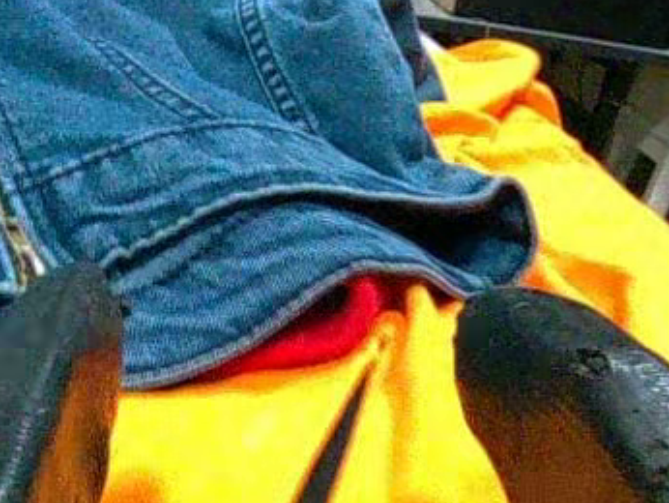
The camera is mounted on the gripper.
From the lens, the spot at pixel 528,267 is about 267 mm away.
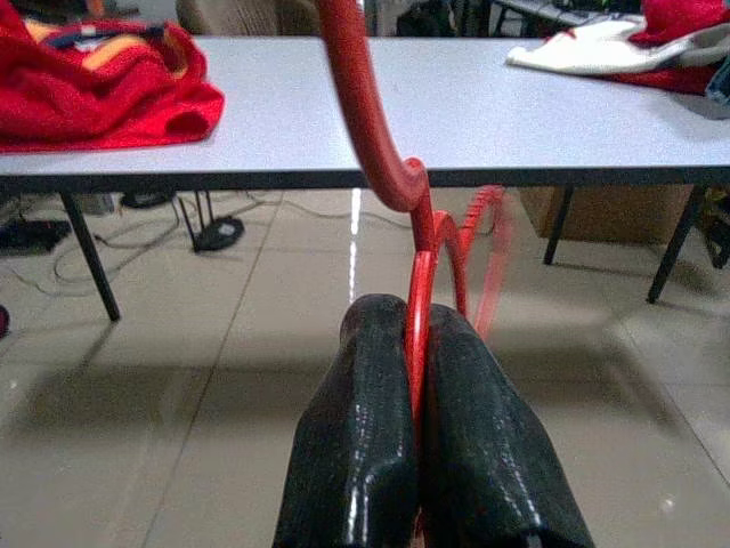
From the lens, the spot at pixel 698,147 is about 498 mm away.
